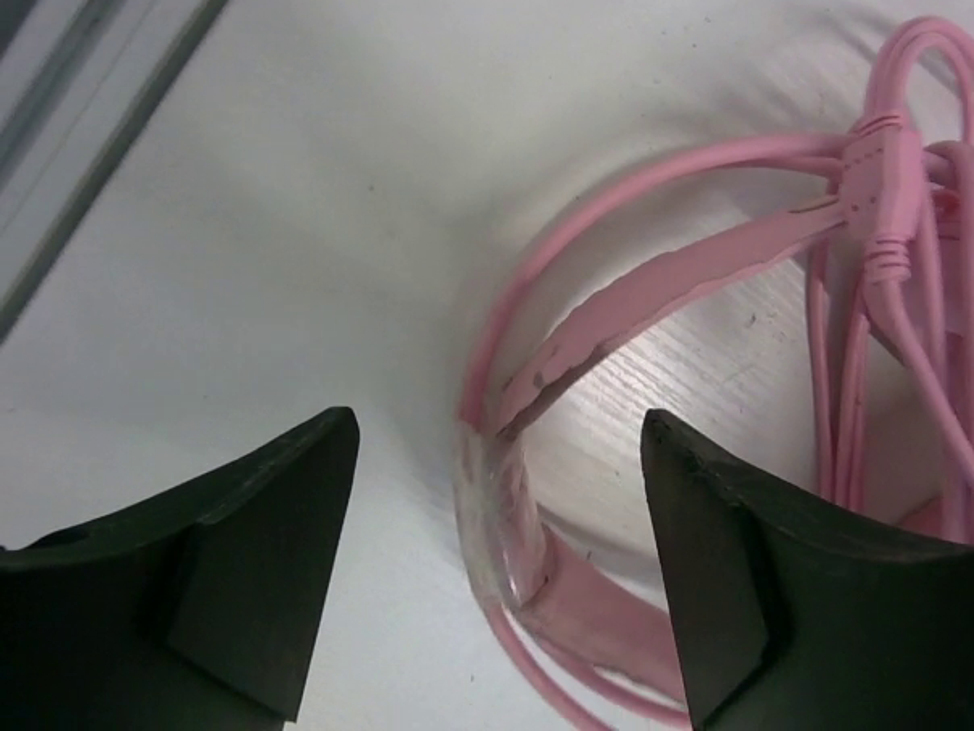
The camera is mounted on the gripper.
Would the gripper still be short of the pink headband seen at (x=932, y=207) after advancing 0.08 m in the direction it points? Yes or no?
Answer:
No
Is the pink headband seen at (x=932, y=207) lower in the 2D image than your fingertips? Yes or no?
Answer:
No.
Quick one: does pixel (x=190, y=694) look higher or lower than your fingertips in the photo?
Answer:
Pixel (x=190, y=694) is lower in the photo.
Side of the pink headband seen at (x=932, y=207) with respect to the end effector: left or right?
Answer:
Relative to the gripper, the pink headband seen at (x=932, y=207) is on the right.
